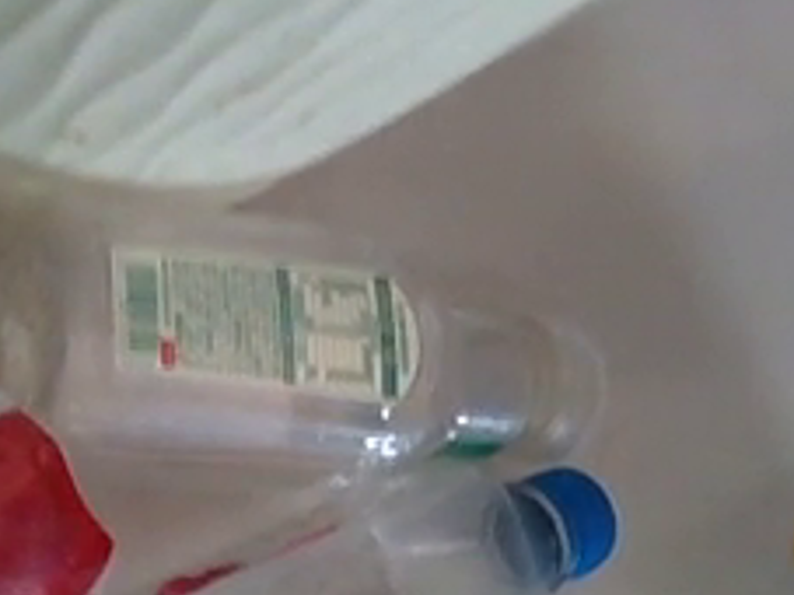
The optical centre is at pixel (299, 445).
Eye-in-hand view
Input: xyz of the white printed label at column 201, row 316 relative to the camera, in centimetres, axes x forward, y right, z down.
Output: (28.7, -2.0, -2.7)
